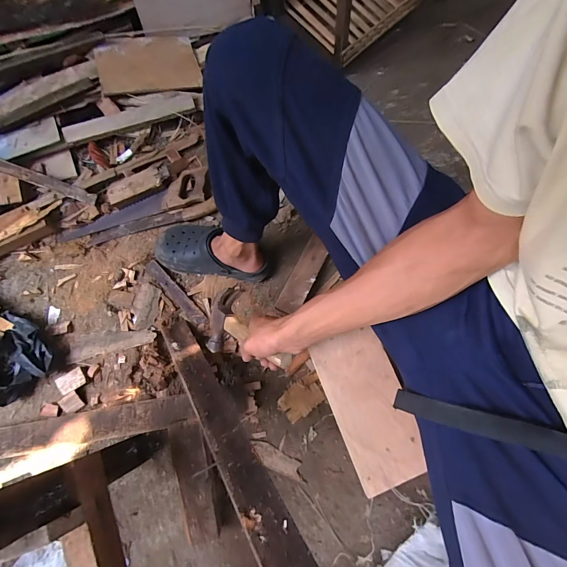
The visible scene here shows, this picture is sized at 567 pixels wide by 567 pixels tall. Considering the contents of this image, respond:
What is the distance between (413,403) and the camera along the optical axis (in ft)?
1.291

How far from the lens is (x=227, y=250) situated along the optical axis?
0.692 meters

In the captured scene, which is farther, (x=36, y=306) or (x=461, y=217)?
(x=36, y=306)

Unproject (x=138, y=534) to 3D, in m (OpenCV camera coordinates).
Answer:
(-0.291, 0.504, 0.660)

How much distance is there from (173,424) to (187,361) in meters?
0.124

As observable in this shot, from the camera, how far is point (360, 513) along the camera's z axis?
0.674 meters

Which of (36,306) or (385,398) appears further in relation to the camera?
(36,306)

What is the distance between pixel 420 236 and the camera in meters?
0.350

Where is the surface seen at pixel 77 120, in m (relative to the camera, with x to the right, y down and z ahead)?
(-0.533, -0.422, 0.849)

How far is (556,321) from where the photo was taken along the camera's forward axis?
0.975 feet

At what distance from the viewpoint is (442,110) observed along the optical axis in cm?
29.5

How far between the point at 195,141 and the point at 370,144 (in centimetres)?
64.9

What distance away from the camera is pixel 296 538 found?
0.401m

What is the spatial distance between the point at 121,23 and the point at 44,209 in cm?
52.7

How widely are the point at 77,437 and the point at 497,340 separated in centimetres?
76.3

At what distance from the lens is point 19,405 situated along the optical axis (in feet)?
2.370

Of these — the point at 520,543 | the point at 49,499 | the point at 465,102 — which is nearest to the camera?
the point at 465,102

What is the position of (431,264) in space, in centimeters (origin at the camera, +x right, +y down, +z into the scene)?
(15.4, -2.0, 34.3)

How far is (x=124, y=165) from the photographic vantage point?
0.852 m

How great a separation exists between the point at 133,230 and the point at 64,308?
0.246m

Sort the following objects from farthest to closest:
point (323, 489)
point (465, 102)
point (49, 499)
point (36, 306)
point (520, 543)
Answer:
1. point (36, 306)
2. point (323, 489)
3. point (49, 499)
4. point (520, 543)
5. point (465, 102)

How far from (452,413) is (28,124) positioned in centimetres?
107.8

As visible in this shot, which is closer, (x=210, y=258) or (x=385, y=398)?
(x=385, y=398)
